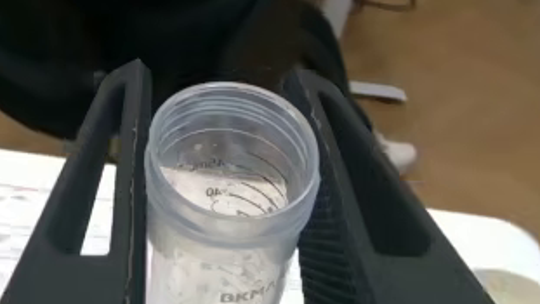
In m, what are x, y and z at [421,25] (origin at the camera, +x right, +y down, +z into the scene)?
(0.581, -0.501, 2.312)

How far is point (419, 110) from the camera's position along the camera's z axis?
1.874 m

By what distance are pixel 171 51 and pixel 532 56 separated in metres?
1.839

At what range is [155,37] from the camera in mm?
782

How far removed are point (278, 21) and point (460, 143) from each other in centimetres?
103.9

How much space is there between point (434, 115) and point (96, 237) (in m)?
1.616

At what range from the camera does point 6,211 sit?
388mm

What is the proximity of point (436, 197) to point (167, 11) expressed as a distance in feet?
3.396

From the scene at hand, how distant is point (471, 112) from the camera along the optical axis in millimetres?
1920

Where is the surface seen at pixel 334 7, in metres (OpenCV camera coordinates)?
(0.176, -0.409, 1.623)

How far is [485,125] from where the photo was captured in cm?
187.6

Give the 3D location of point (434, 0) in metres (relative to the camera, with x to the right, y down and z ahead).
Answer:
(0.687, -0.645, 2.499)

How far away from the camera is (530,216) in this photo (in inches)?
63.20

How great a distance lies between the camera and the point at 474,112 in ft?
6.313

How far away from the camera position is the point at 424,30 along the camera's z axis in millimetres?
2279

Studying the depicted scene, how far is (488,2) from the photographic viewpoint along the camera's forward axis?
2568 millimetres
